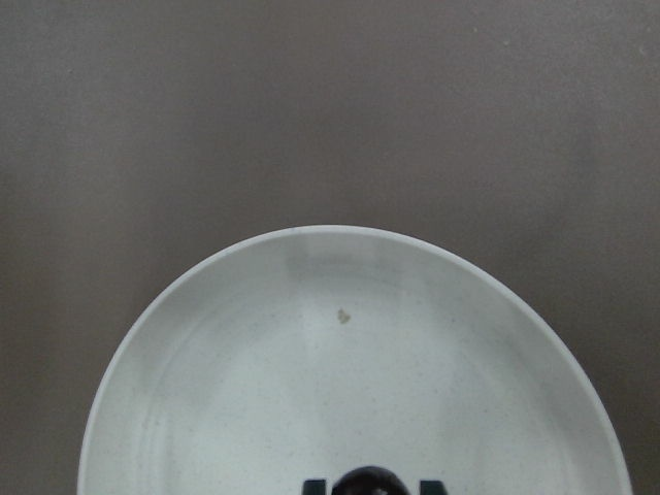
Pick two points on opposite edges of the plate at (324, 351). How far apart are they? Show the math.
Real size ≈ 17.3 cm
Edges: (111, 360), (574, 360)
Size in pixels = 574 - 111 = 463 px
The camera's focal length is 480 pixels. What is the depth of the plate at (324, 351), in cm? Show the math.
Distance = focal length * real size / size in pixels = 480 * 17.3 / 463 = 17.9 cm
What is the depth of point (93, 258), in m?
0.24
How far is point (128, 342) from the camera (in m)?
0.19
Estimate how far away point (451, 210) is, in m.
0.20
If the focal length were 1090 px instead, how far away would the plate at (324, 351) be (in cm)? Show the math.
Distance = focal length * real size / size in pixels = 1090 * 17.3 / 463 = 40.7 cm
